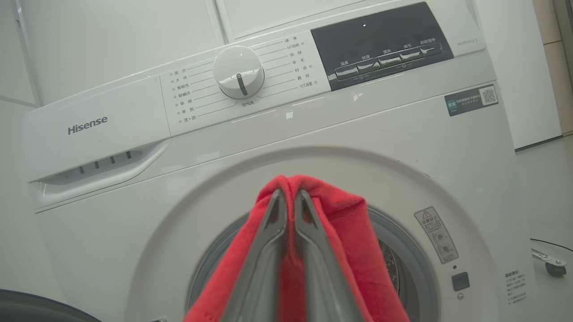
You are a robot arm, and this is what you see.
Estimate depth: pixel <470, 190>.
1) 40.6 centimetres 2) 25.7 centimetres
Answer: 2
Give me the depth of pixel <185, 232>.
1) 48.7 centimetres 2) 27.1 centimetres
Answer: 2
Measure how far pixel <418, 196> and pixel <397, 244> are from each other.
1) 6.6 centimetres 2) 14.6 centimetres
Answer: 1
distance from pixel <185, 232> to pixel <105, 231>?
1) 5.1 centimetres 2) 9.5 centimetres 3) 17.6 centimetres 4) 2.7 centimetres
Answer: 2
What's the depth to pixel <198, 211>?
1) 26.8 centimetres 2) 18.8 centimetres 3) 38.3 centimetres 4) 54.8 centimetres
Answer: 1
